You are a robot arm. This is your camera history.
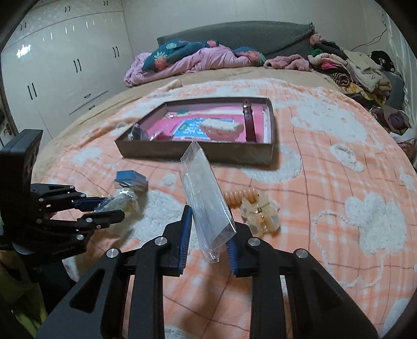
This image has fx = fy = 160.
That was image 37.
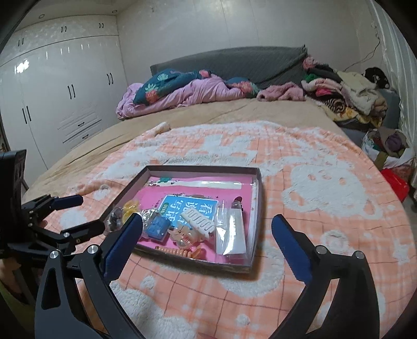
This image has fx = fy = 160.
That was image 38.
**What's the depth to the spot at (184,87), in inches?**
53.9

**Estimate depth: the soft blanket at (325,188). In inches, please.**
11.5

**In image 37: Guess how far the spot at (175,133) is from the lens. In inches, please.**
13.3

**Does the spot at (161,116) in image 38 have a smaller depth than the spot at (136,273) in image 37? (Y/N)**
N.

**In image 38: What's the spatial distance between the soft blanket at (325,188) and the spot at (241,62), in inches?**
73.2

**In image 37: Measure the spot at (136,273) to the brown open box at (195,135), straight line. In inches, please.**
11.3

